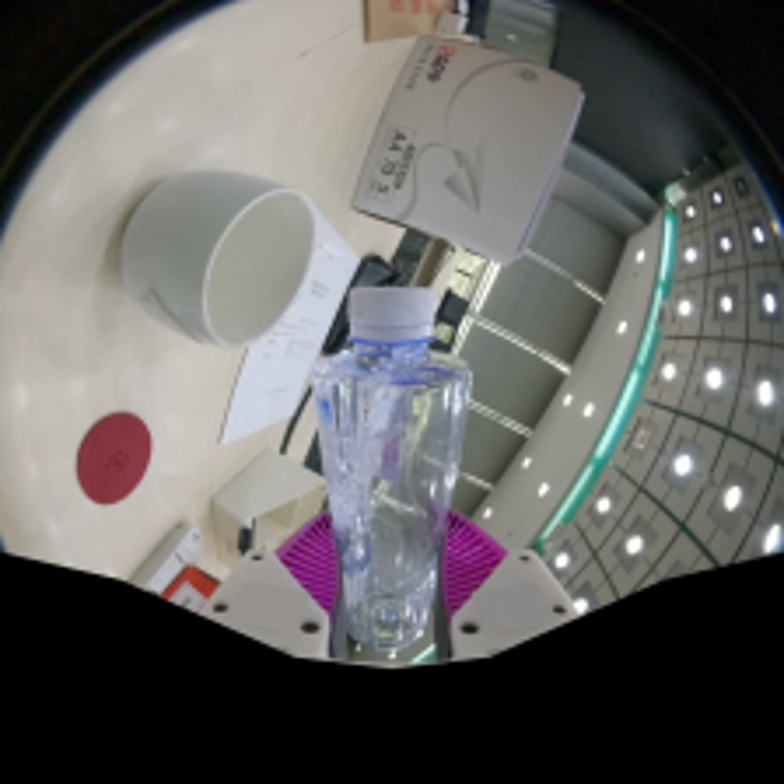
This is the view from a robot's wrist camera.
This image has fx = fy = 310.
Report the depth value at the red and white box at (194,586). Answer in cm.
About 30.1 cm

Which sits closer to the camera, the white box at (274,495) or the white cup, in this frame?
The white cup

